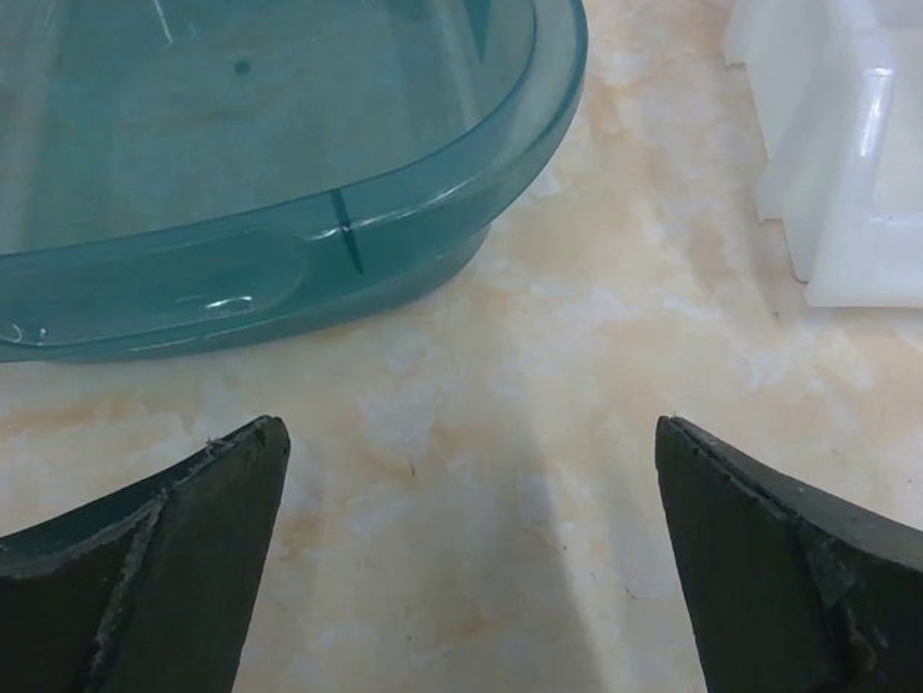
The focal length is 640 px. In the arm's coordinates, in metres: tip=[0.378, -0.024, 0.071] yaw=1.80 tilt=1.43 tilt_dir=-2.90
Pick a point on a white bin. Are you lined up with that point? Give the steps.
White bin: pixel (866, 144)
Spot straight below the gripper: (481, 511)
Error right in the picture ≈ 0.111 m
Error up in the picture ≈ 0.080 m
Picture right, in the arm's axes = (cos(yaw), sin(yaw)) = (cos(1.80), sin(1.80)) = (-0.227, 0.974)
Picture up, in the arm's axes = (-sin(yaw), cos(yaw)) = (-0.974, -0.227)
Move = error right * picture right + error up * picture up = 0.111 * (-0.227, 0.974) + 0.080 * (-0.974, -0.227) = (-0.103, 0.090) m
New position = tip + move = (0.378, -0.024) + (-0.103, 0.090) = (0.275, 0.066) m
Length of the move = sqrt((-0.103)^2 + 0.090^2) = 0.137 m
Lined up (within 0.02 m)? 0.137 >= 0.02, so no
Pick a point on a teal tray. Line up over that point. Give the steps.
Teal tray: pixel (198, 280)
Spot straight below the gripper: (481, 511)
Error right in the picture ≈ -0.062 m
Error up in the picture ≈ 0.031 m
Picture right, in the arm's axes = (cos(yaw), sin(yaw)) = (cos(1.80), sin(1.80)) = (-0.227, 0.974)
Picture up, in the arm's axes = (-sin(yaw), cos(yaw)) = (-0.974, -0.227)
Move = error right * picture right + error up * picture up = -0.062 * (-0.227, 0.974) + 0.031 * (-0.974, -0.227) = (-0.016, -0.067) m
New position = tip + move = (0.378, -0.024) + (-0.016, -0.067) = (0.362, -0.091) m
Length of the move = sqrt((-0.016)^2 + (-0.067)^2) = 0.069 m
Lined up already (within 0.02 m)? 0.069 >= 0.02, so no
